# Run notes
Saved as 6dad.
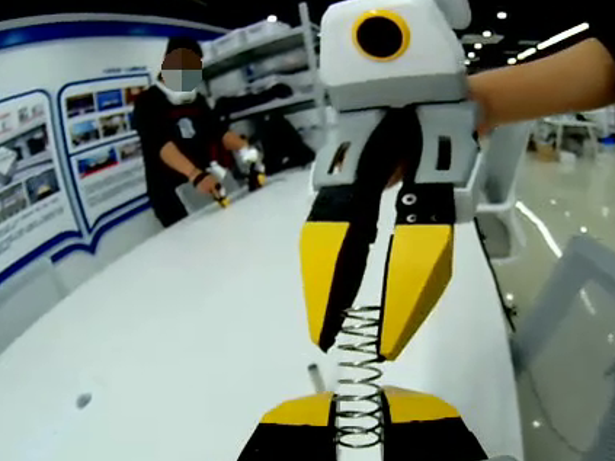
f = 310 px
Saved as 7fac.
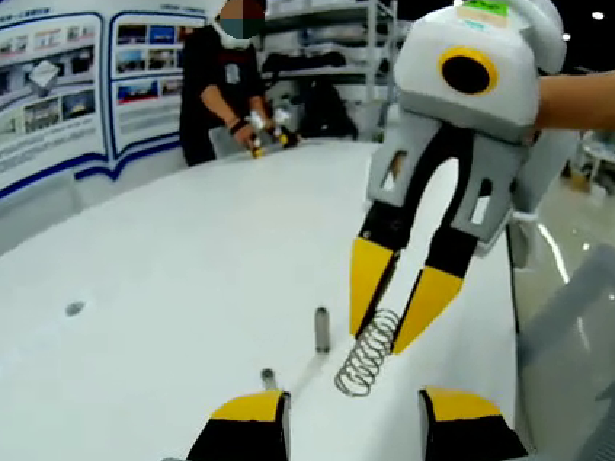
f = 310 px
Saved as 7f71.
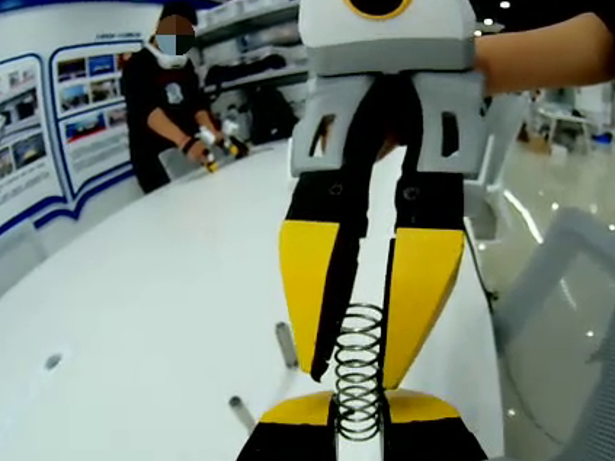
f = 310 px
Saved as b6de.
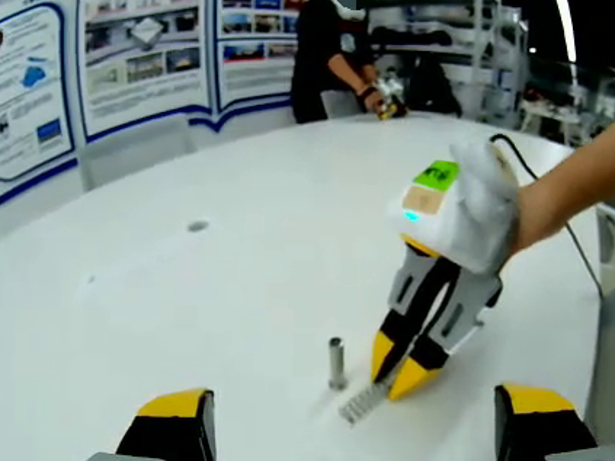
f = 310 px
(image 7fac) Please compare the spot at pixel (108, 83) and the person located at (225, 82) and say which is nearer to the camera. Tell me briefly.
The person located at (225, 82) is nearer.
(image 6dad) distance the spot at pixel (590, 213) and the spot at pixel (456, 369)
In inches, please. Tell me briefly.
Straight line: 109.3in.
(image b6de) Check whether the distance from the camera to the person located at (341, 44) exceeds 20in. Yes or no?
Yes.
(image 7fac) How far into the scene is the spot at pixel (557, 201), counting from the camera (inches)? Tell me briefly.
Roughly 108.3in from the viewpoint.
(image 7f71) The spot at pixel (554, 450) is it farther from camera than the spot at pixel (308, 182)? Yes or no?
Yes.
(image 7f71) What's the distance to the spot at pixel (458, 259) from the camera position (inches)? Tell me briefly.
3.1in, roughly.
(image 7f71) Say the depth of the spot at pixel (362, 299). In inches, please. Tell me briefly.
15.6in, roughly.
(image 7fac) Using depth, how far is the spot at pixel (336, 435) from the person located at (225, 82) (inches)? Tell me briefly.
It comes to 56.4in.
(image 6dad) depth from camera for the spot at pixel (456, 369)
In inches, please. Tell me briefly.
11.8in, roughly.
